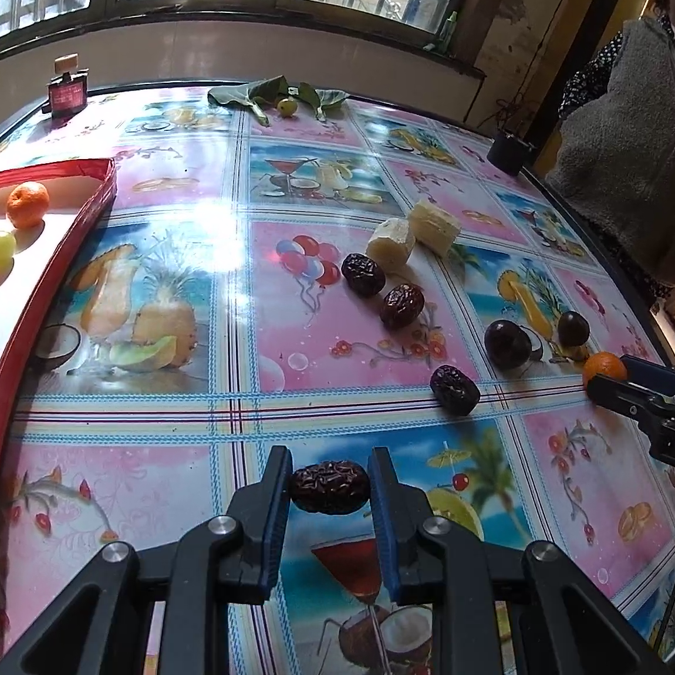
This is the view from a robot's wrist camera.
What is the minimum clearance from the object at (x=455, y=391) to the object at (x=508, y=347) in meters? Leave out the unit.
0.041
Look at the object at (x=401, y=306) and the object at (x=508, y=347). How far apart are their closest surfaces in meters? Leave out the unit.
0.042
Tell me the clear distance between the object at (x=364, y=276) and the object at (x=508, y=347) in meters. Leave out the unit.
0.066
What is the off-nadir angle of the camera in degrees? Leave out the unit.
41
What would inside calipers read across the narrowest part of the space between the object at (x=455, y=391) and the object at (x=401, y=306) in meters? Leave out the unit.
0.032
